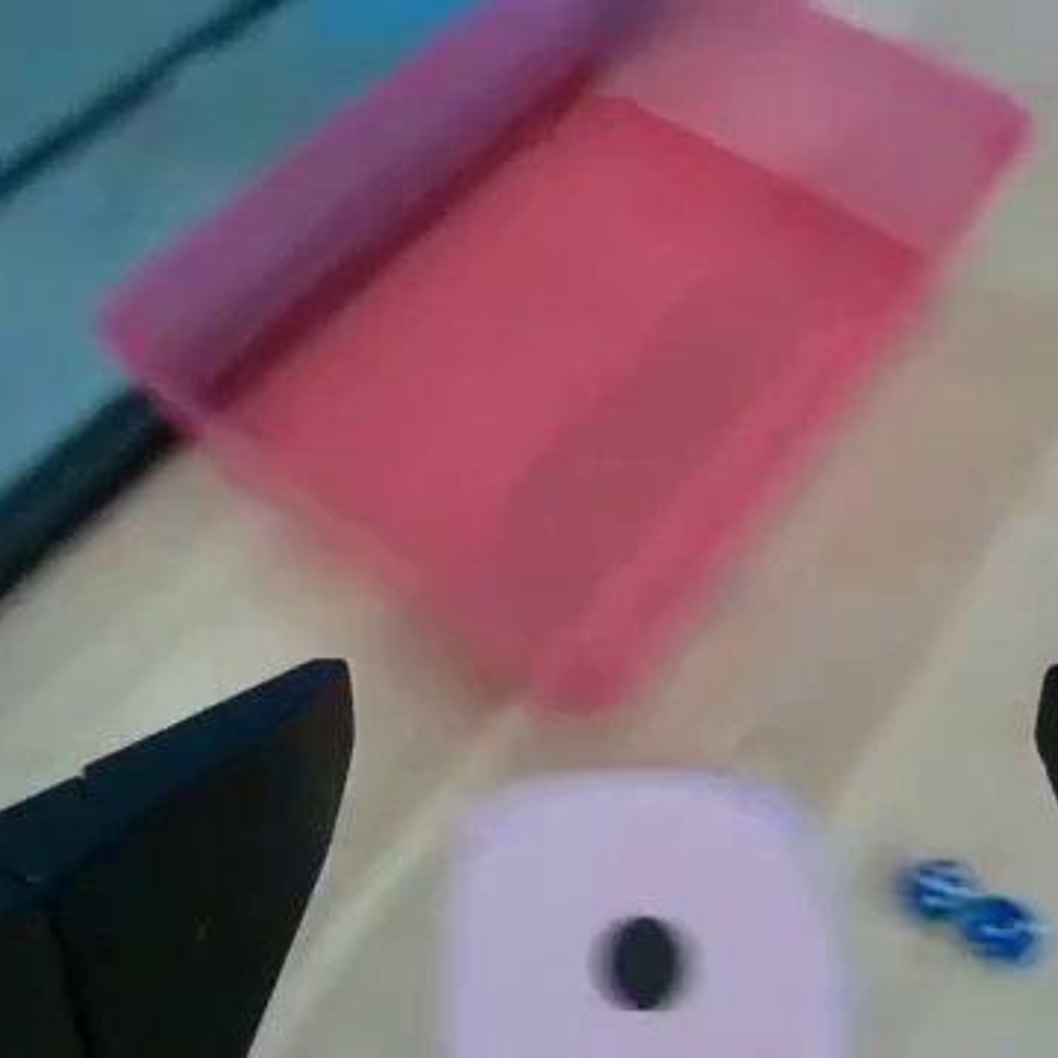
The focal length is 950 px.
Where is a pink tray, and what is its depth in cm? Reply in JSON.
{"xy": [521, 324], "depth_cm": 34.7}
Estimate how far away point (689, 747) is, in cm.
27.9
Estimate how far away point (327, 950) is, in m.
0.252
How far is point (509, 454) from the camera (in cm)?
32.1
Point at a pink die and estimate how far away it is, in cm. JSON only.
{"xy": [639, 915], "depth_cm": 17.7}
